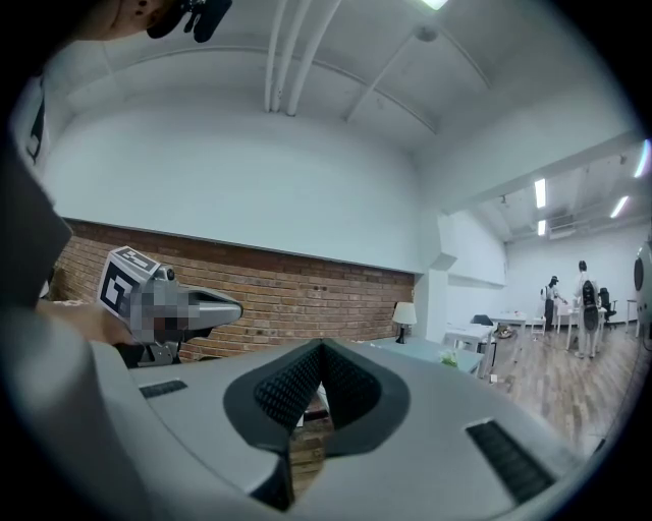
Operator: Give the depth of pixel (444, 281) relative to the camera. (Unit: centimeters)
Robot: 141.0 cm.
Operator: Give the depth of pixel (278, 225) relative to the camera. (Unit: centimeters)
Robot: 96.2 cm.
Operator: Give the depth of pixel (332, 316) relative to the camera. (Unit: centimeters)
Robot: 113.7 cm.
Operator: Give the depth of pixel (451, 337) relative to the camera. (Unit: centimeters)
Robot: 126.6 cm.
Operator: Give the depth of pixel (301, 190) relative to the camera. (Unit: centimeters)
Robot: 104.9 cm.
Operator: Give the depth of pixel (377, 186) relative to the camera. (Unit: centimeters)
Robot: 132.5 cm.
